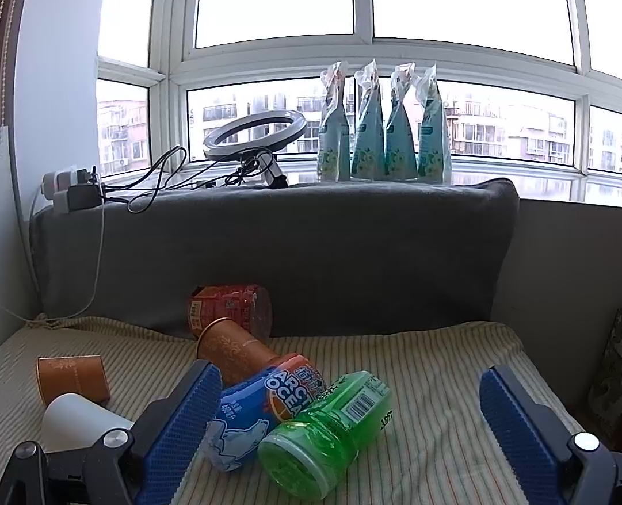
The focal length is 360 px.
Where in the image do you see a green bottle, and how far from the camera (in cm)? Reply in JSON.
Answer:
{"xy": [325, 433], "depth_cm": 23.4}

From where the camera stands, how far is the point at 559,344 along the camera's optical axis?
50.6 centimetres

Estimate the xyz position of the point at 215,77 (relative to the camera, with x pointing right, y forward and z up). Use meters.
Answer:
(-0.357, 1.142, 0.632)

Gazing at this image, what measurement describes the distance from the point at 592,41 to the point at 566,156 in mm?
556

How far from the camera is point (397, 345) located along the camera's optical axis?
422 mm

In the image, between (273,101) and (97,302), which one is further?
(273,101)

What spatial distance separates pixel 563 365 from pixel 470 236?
13.76 inches

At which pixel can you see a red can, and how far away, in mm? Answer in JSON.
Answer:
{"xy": [231, 307], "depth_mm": 438}

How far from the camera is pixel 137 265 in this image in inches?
19.81

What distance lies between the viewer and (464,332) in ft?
1.417

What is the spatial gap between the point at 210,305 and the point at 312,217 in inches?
7.01

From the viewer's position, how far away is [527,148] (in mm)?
1151

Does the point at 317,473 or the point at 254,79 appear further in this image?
the point at 254,79

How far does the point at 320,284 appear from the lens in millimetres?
493

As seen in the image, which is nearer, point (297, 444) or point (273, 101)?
point (297, 444)

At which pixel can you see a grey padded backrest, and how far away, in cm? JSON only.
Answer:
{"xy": [288, 241], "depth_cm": 48.2}

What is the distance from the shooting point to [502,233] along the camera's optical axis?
17.71 inches

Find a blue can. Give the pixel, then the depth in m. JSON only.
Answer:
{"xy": [259, 413], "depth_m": 0.270}

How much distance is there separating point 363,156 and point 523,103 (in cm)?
93.8

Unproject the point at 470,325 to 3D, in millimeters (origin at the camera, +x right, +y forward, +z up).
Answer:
(216, 440, -98)

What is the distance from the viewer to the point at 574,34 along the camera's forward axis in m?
0.941
